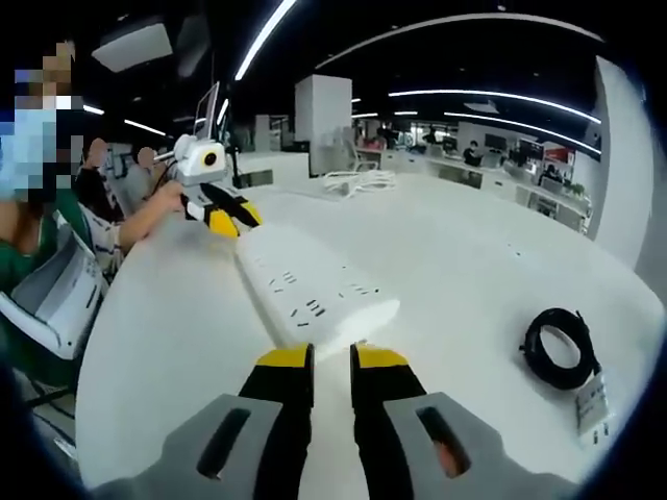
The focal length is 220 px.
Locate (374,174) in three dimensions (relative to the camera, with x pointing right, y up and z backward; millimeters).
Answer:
(130, 224, -632)

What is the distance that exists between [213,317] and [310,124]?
4.876 metres

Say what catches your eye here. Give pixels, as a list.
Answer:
- white charger (594, 405)
- coiled black cable (557, 349)

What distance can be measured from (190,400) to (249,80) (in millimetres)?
5811

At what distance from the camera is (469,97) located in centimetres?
321.8

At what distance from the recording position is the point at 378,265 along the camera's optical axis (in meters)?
0.268

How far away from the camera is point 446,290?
0.722ft

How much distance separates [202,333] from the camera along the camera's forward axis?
0.514 ft

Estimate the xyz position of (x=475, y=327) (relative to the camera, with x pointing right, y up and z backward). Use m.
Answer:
(0.136, -0.075, -0.166)

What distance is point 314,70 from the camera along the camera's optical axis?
3.654m

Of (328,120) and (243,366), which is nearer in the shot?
(243,366)

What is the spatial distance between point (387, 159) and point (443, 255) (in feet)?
9.523

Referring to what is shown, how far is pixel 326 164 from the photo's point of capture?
449.5 centimetres

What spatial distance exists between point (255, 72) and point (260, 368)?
545.2 centimetres

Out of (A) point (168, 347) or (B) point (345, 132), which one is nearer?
(A) point (168, 347)

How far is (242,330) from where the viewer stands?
166mm

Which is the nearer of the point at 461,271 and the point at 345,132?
the point at 461,271

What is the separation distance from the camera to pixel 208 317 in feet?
0.576
